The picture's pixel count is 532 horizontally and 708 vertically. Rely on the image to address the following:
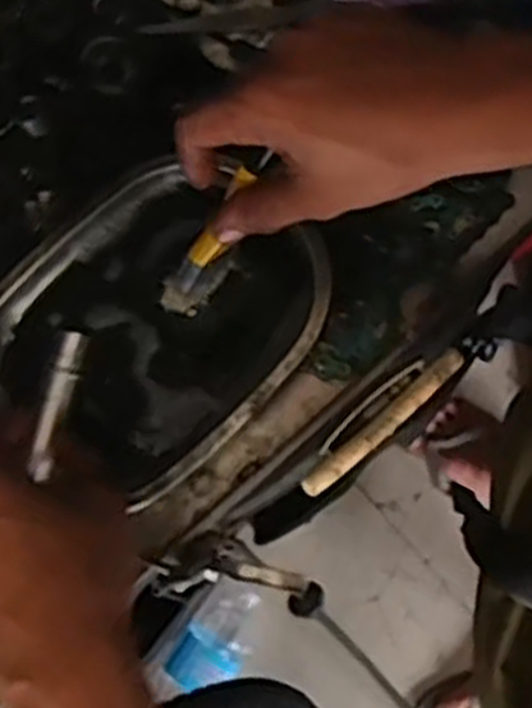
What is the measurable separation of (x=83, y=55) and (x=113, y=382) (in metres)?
0.208

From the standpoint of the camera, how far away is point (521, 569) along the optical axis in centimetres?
51.0

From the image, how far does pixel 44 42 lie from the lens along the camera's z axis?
61.0 cm

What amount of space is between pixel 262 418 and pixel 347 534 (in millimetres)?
847

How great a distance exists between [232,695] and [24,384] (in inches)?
19.72

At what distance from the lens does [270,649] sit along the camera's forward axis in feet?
4.387

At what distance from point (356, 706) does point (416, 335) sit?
0.924m

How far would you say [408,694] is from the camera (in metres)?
1.356

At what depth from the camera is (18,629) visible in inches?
16.01

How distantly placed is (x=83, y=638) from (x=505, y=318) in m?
0.726

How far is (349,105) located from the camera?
39.2 cm

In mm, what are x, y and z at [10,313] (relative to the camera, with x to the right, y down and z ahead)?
(-147, -24, 580)

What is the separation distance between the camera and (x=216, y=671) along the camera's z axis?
1.324 metres

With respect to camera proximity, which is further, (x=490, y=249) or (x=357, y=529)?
(x=357, y=529)

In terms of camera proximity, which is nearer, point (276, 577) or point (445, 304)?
point (445, 304)

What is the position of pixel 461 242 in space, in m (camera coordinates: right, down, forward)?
(0.117, -0.067, 0.582)

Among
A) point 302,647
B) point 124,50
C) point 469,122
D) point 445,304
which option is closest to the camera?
point 469,122

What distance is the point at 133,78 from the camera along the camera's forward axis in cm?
61.6

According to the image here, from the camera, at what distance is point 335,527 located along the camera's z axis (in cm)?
139.3

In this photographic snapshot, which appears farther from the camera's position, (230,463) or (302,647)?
(302,647)

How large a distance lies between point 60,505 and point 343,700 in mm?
1010

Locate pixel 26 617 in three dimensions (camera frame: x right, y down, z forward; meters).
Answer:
(-0.094, 0.103, 0.407)

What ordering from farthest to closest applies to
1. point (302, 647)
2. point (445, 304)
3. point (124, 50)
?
point (302, 647) → point (124, 50) → point (445, 304)
